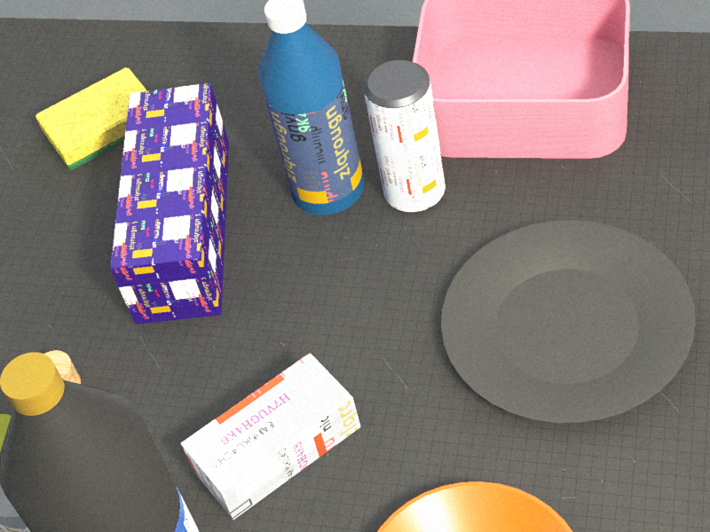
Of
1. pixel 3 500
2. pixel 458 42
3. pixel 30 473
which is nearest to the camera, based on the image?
pixel 30 473

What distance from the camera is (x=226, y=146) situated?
4.087 feet

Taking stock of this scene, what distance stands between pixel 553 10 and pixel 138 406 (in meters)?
0.516

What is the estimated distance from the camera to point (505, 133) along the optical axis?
117.6cm

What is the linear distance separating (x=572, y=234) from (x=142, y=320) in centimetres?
36.0

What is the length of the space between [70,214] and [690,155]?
544 mm

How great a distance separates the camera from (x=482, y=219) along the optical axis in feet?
3.805

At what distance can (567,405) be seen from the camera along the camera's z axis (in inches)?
40.15

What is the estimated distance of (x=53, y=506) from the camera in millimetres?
761

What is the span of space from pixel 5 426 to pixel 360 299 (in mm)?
336

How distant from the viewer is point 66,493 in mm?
758

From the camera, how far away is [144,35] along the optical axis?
1372mm

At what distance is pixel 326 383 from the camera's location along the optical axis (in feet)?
3.368

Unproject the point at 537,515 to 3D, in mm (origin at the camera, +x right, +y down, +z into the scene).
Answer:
(127, 174, 959)

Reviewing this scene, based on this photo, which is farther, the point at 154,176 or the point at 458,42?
the point at 458,42

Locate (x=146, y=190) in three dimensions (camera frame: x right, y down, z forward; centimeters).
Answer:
(-17.1, -6.2, 113.2)
